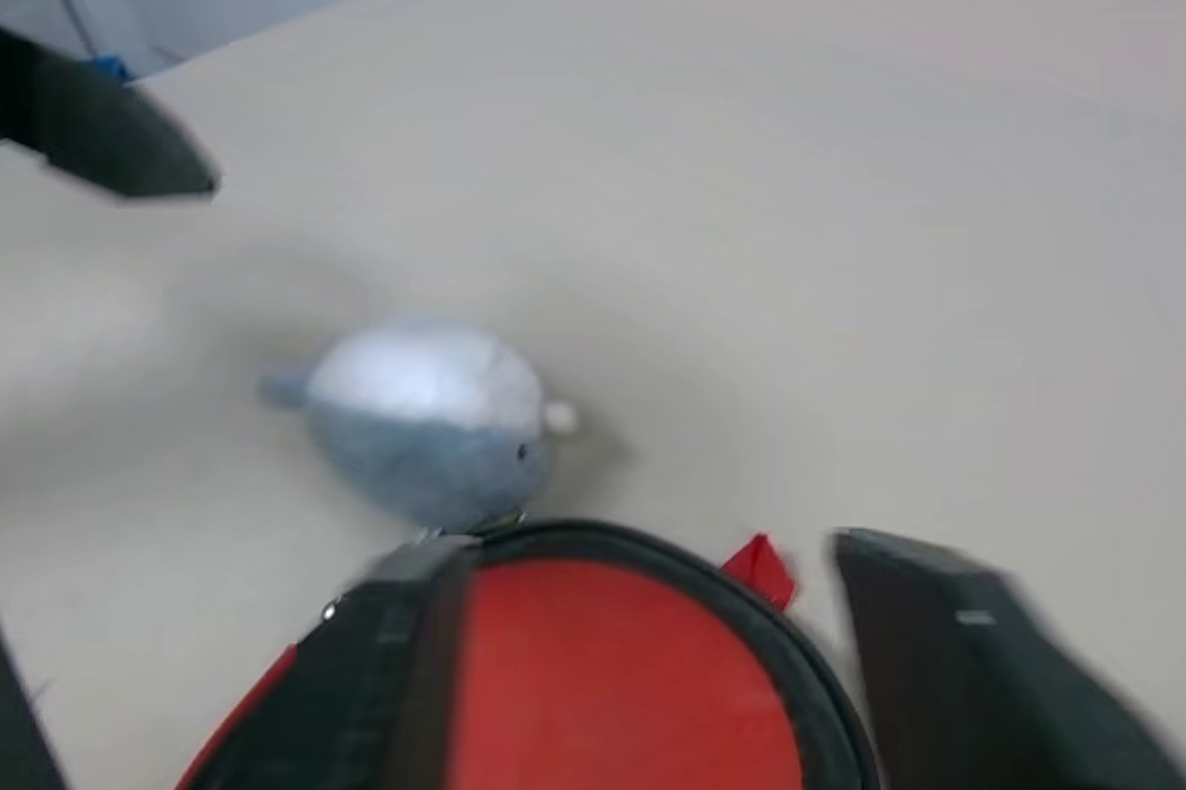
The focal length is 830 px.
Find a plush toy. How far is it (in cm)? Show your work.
Pixel: (431, 419)
Endpoints: (350, 335), (522, 507)
Size in the image = √((522 − 350)² + (507 − 335)²) = 243 px
True size ≈ 7.7 cm
Depth = focal length × true size ÷ size in the image = 830 × 7.7 ÷ 243 = 26.3 cm
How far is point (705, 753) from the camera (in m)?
0.21
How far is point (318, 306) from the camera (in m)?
0.38
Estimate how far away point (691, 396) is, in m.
0.31
